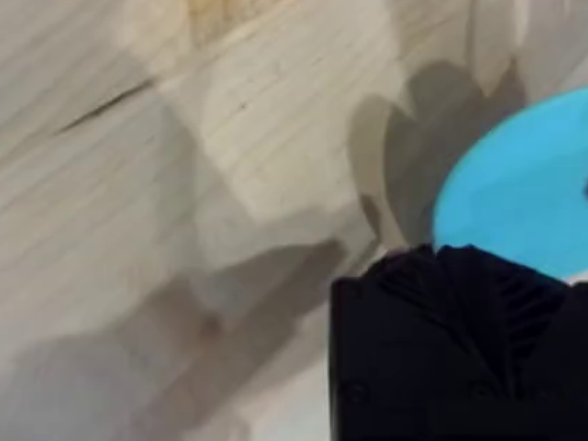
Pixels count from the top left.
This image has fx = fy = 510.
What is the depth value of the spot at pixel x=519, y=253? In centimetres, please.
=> Around 23.6 cm.
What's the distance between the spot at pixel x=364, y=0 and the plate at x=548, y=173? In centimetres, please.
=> Around 10.2 cm.
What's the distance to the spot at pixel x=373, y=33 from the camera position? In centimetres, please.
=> Around 20.9 cm.
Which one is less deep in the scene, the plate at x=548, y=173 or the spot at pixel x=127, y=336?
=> The spot at pixel x=127, y=336.
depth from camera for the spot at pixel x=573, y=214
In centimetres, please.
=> Around 22.2 cm.
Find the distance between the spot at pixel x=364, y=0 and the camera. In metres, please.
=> Around 0.202 m.
